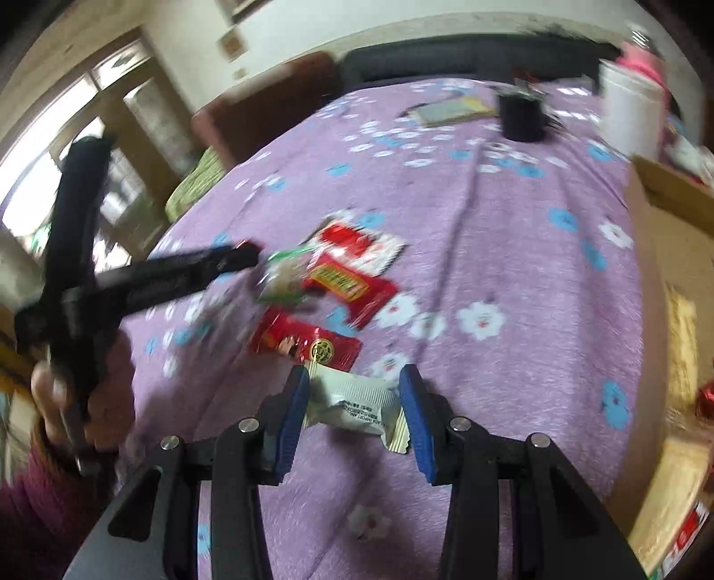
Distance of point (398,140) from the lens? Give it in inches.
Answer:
11.8 in
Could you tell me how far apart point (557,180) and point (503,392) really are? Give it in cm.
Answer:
18.7 cm
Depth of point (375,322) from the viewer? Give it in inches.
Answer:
6.3 in
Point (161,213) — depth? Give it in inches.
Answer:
98.9 in
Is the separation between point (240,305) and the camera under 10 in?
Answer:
yes
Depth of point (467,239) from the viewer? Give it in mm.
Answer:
170 mm
